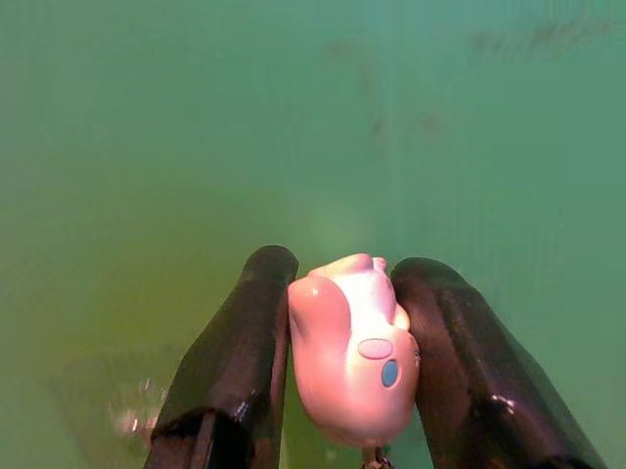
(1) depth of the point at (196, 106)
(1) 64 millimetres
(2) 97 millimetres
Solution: 2
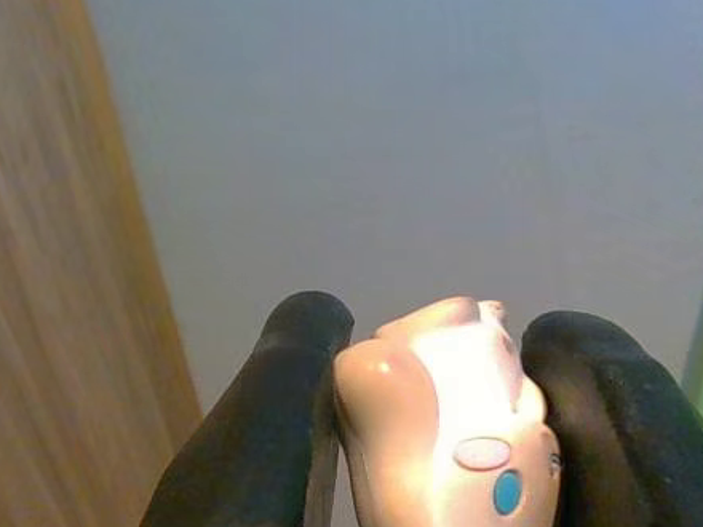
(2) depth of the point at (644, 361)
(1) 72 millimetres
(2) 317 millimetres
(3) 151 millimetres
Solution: 1
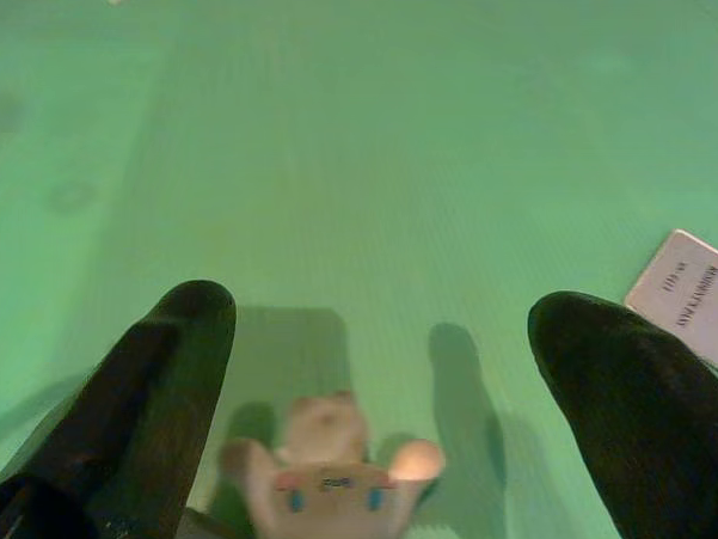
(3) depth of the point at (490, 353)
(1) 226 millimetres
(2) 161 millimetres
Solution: 2
